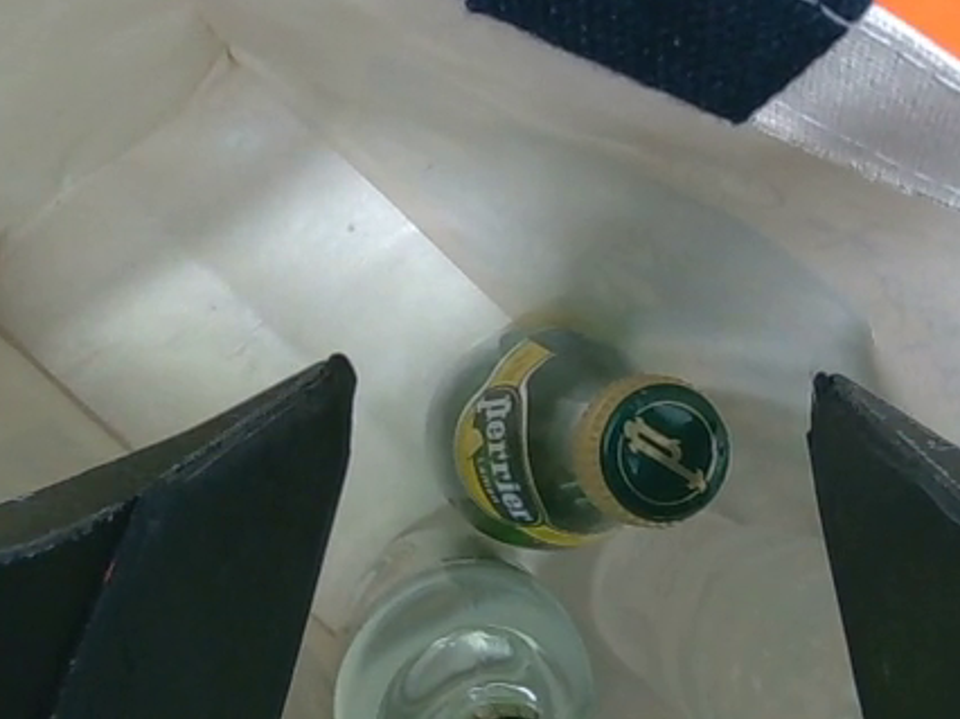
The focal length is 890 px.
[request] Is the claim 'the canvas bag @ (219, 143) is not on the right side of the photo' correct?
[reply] yes
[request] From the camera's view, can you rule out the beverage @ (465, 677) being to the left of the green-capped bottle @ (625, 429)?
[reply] no
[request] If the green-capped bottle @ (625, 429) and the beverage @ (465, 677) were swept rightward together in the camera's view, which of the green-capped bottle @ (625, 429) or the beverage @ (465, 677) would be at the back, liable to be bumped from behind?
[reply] the beverage
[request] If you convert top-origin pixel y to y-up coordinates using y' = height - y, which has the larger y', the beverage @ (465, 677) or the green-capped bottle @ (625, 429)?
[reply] the green-capped bottle
